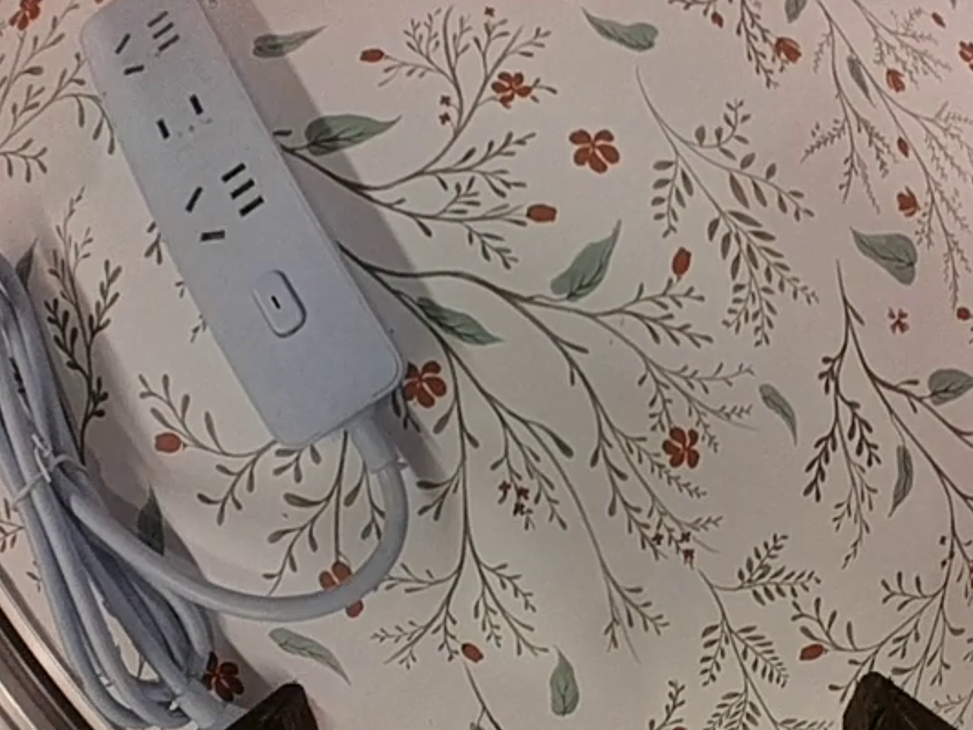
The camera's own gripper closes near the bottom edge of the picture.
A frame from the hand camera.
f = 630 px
Q: Which vertical way does the arm shift, in its camera's picture, to aim straight at the strip near (242, 205)?
A: up
Q: For the strip near (242, 205), what's the left/right correction for the gripper in inches? Number only. Positive means left.
A: 3.7
Q: Can you tell how far the strip near (242, 205) is from the camera in inches? Number only.
A: 6.1
